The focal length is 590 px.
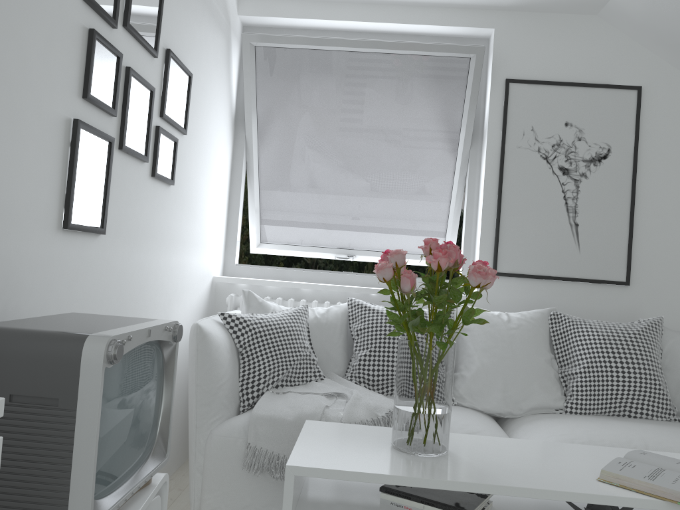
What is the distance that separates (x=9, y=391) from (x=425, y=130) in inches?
107

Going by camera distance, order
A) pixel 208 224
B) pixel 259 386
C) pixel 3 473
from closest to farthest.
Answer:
pixel 3 473
pixel 259 386
pixel 208 224

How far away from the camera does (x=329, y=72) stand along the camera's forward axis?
3.24 meters

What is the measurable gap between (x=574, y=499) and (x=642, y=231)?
216cm

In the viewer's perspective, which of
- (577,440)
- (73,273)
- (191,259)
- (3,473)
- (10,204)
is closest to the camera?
(3,473)

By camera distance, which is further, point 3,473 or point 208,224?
point 208,224

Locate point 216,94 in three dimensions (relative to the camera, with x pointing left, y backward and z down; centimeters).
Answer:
(63, -300, -82)

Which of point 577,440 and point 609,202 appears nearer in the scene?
point 577,440

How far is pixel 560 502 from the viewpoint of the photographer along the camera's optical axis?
1711 millimetres

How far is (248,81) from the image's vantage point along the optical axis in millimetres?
3270

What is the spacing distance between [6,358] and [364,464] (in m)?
0.87

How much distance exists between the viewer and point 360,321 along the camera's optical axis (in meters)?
2.80

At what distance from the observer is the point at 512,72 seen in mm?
3209

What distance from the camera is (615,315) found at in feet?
10.3

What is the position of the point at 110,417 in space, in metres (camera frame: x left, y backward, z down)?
(0.44, -1.12, 0.31)

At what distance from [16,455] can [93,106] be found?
3.51ft

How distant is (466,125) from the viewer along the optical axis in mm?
3284

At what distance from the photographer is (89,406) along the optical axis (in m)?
1.04

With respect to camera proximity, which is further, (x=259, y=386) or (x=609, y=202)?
(x=609, y=202)

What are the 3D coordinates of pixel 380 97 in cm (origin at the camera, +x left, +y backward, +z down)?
(-23, -328, -88)

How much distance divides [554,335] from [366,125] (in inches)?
60.1

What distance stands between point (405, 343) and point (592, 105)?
7.23 ft

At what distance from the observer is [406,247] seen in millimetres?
3708
